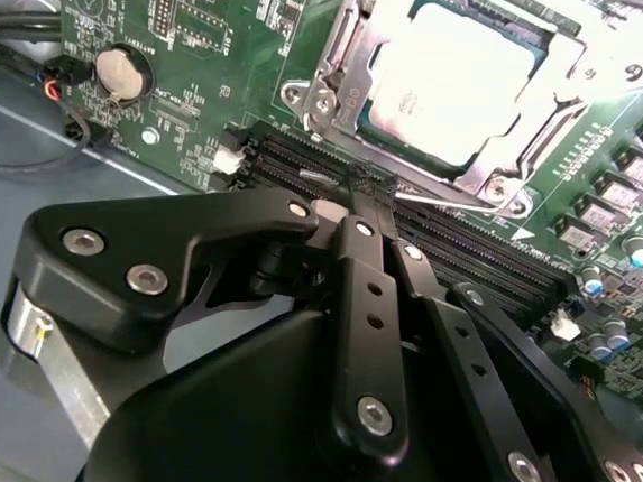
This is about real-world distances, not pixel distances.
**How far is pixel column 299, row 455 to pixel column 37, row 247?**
~4.9 cm

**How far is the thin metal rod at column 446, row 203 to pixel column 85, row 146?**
~15.7 cm

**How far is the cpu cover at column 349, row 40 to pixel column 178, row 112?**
~7.9 cm

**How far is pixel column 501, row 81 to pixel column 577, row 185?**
~5.0 cm

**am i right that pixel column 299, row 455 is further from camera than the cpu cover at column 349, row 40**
no

